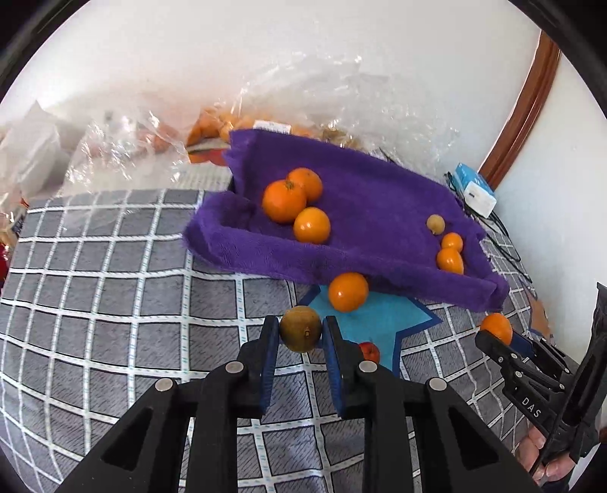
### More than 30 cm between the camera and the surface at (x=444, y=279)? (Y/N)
N.

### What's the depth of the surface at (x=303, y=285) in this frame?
19.4 cm, roughly.

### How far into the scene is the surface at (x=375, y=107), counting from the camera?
Close to 33.7 cm.

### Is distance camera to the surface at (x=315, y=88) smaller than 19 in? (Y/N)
Y.

